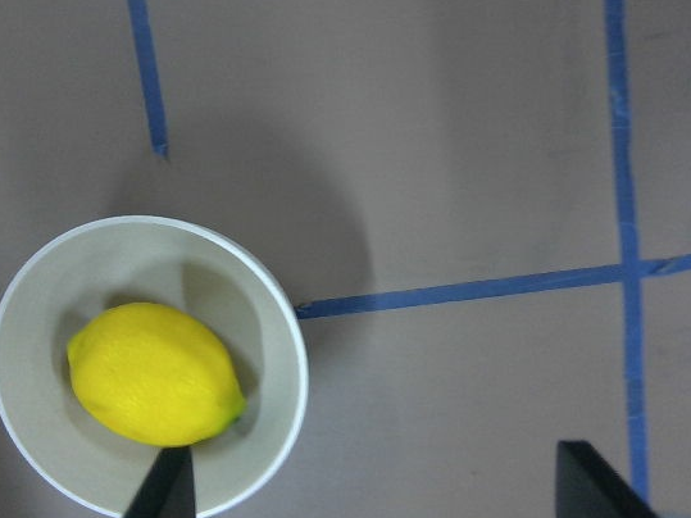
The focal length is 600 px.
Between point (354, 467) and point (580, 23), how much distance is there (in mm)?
274

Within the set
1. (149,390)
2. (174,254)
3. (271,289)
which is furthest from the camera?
(174,254)

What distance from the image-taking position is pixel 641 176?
1.038ft

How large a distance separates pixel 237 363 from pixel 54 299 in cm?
10.4

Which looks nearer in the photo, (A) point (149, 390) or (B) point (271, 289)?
(B) point (271, 289)

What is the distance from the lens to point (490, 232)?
325mm

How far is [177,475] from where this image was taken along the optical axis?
13.1 cm

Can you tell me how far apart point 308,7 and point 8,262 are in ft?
0.734

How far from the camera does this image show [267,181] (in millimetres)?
324

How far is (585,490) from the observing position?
0.132 metres

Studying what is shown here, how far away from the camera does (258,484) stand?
0.281 m

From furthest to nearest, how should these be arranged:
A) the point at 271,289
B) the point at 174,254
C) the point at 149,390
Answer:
the point at 174,254, the point at 149,390, the point at 271,289

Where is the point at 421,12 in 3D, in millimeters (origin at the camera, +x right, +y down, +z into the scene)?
(39, -126, 303)

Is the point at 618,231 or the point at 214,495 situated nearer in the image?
the point at 214,495

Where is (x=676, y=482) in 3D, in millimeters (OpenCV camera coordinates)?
(190, 129, 352)

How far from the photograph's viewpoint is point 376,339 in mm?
341

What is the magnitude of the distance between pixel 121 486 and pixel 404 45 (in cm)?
26.8

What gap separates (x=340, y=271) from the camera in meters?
0.333

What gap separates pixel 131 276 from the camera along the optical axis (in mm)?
336

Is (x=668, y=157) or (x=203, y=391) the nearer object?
(x=203, y=391)

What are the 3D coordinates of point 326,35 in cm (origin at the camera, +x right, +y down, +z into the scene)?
(-1.0, -11.6, 30.7)

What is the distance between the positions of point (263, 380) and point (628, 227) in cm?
21.5

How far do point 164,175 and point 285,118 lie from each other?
7.4 centimetres
